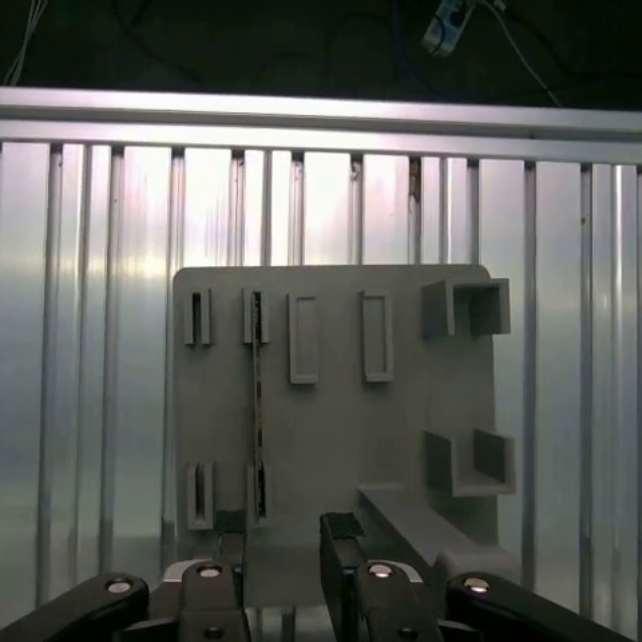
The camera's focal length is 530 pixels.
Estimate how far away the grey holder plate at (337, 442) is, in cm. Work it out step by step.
Real size ≈ 20.4 cm
Edge pixels: (177, 438), (494, 429)
Size in the image = √((494 - 177)² + (438 - 429)²) = 317 px
Distance from the camera = focal length · real size / size in the image = 530 · 20.4 / 317 = 34.1 cm
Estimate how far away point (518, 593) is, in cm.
10.7
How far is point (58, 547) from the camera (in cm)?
33.7
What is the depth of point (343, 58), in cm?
120.3
